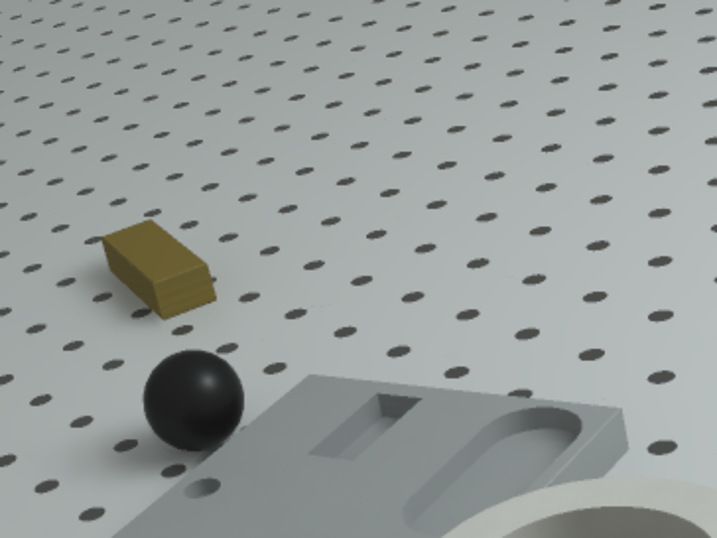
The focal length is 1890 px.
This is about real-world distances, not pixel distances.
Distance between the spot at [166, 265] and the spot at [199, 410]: 19 cm
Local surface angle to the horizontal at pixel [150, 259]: 0°
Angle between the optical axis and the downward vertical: 68°
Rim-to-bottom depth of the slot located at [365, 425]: 1 cm
